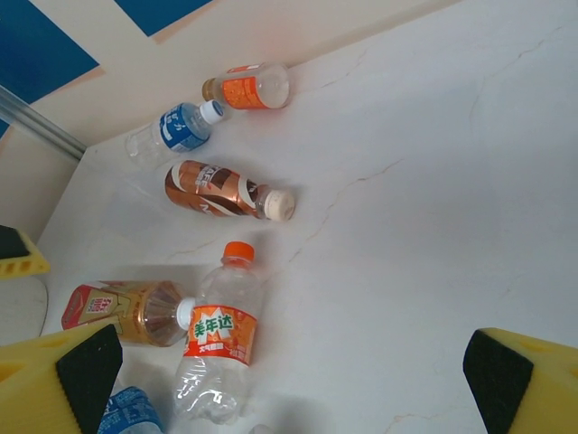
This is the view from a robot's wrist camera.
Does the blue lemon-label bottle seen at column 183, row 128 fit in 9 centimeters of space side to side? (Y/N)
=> Y
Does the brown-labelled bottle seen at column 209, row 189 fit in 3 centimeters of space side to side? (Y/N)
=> N
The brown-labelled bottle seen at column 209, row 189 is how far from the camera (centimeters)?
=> Roughly 39.2 centimeters from the viewpoint.
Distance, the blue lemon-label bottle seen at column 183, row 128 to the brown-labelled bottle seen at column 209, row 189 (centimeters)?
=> 15.8 centimeters
